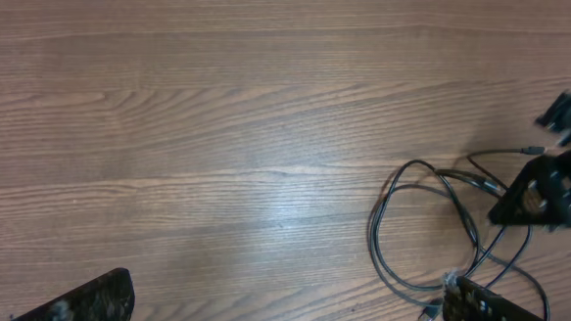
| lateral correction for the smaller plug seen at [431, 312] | right |
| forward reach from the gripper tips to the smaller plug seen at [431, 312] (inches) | 9.3 |
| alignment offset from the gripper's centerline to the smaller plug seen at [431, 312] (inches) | right by 7.4; down by 11.2 |
